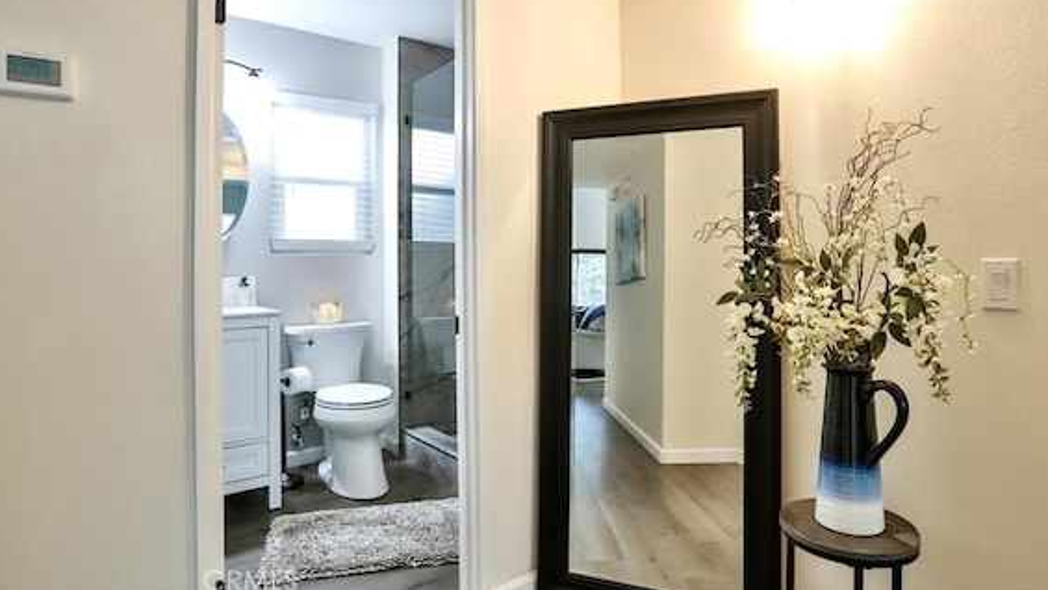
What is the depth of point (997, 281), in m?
1.39
